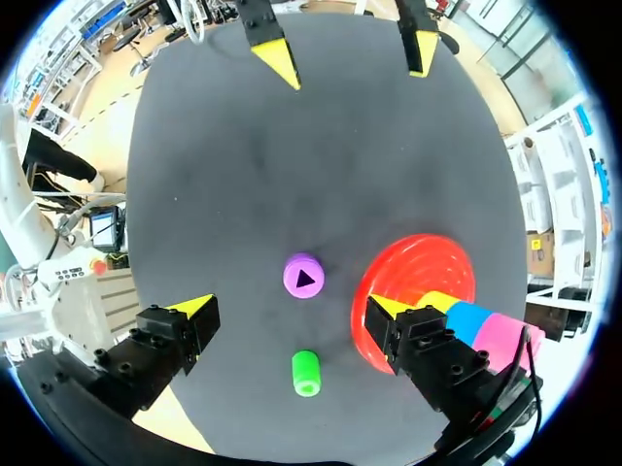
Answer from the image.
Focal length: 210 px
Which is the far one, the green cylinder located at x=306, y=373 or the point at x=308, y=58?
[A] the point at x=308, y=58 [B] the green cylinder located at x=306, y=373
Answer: [A]
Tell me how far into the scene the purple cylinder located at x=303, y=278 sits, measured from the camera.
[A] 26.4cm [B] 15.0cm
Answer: [B]
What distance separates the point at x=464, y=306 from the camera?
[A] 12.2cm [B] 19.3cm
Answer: [A]
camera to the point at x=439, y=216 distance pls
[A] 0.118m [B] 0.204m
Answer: [B]
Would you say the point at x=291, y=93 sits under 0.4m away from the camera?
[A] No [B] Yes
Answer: [B]
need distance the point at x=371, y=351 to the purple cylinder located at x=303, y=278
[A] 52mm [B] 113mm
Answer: [B]
